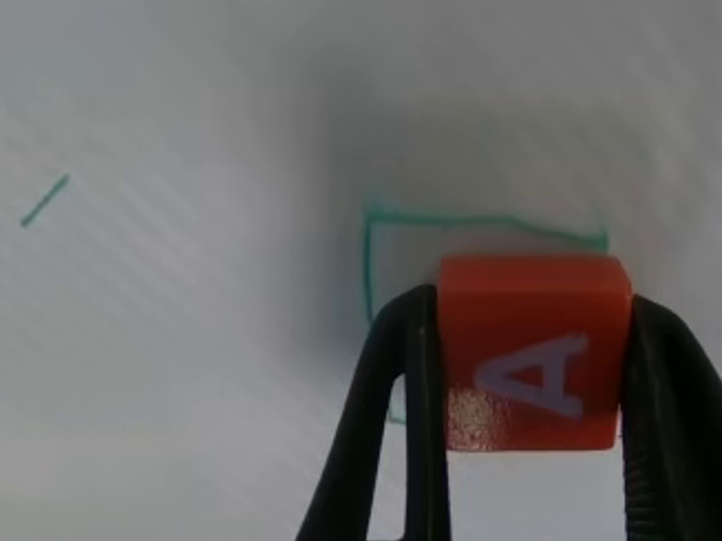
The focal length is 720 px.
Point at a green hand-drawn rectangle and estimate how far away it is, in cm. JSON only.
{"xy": [378, 237], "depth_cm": 11.8}
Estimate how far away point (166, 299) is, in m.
0.123
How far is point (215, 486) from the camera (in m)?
0.145
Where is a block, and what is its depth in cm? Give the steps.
Location: (533, 358)
Endpoints: (535, 255), (535, 449)
Apparent span = 449 - 255 = 194 px
Real span ~ 3.2 cm
Distance = focal length * real span / apparent span = 720 * 3.2 / 194 = 11.9 cm
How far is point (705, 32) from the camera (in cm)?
10.2
